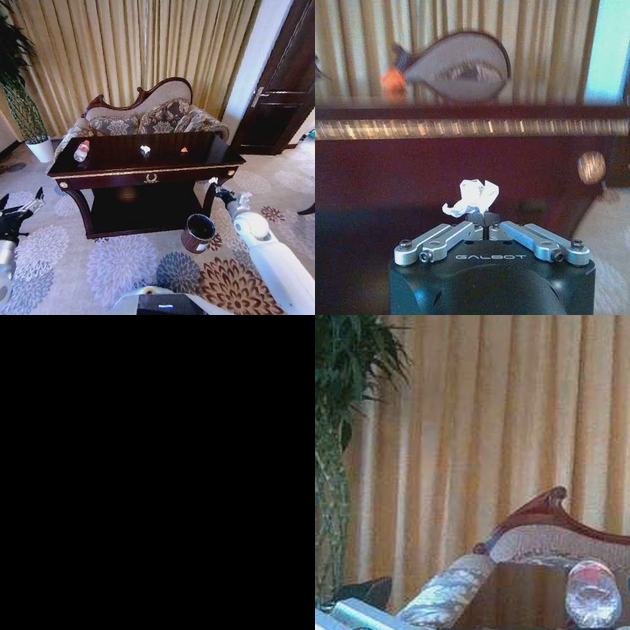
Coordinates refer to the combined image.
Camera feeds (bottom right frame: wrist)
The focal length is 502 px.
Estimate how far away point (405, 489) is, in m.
2.69
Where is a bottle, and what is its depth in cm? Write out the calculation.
Pixel: (593, 592)
Endpoints: (565, 594), (620, 594)
Size in pixels = 620 - 565 = 55 px
True size ~ 6.4 cm
Depth = focal length * true size / size in pixels = 502 * 6.4 / 55 = 58.4 cm
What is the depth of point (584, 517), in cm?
257.3
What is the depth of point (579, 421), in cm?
258.9
